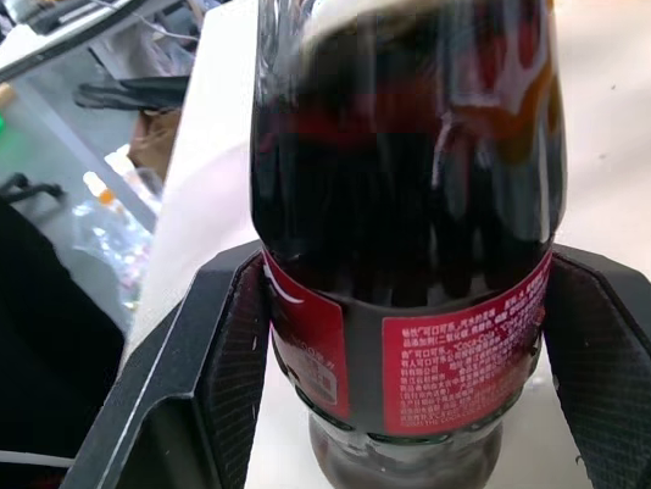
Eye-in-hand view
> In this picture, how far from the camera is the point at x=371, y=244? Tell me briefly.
Close to 6 centimetres.
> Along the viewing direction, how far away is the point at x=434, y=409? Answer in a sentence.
That's 7 centimetres.
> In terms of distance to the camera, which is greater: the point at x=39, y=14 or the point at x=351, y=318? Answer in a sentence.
The point at x=39, y=14 sits farther back.
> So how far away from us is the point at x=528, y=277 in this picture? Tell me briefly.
Approximately 7 centimetres.
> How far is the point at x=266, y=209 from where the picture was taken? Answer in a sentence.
The camera is 7 centimetres from the point at x=266, y=209.
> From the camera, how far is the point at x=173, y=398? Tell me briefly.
Maybe 6 centimetres.
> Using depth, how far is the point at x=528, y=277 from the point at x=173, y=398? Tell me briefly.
Roughly 5 centimetres in a straight line.
